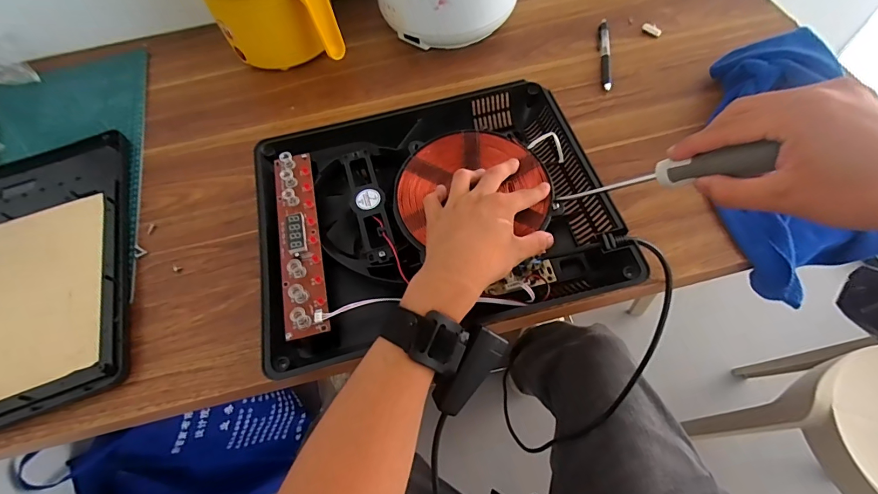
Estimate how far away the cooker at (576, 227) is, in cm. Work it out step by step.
Opposite edges: (262, 371), (649, 266)
True size across the line of sight ≈ 42.4 cm
Size in the image = √((649 − 262)² + (371 − 266)²) = 401 px
Focal length ≈ 410 px
Depth = focal length × true size / size in the image = 410 × 42.4 / 401 = 43.4 cm
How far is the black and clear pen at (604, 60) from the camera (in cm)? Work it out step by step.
Opposite edges: (603, 20), (606, 91)
True size across the line of sight ≈ 10.0 cm
Size in the image = √((606 − 603)² + (91 − 20)²) = 71 px
Depth = focal length × true size / size in the image = 410 × 10.0 / 71 = 57.7 cm
